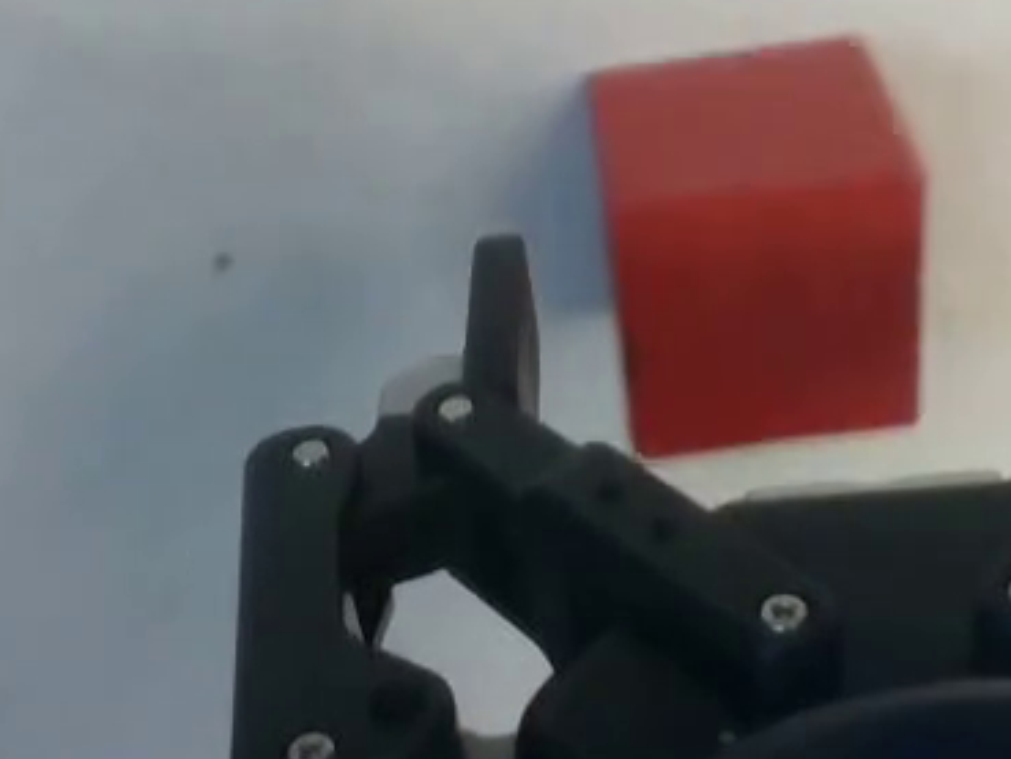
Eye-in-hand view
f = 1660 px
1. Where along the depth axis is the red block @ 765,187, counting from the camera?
In this image, the depth of the red block @ 765,187 is roughly 24.0 cm.
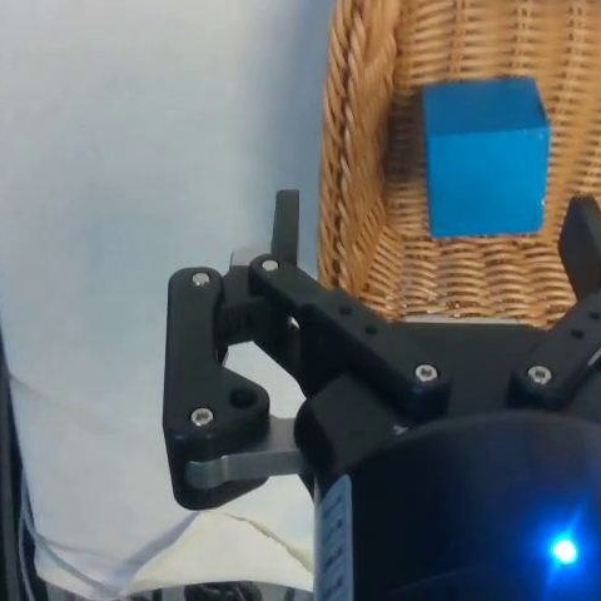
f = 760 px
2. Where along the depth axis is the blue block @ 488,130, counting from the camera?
In this image, the depth of the blue block @ 488,130 is roughly 30.7 cm.
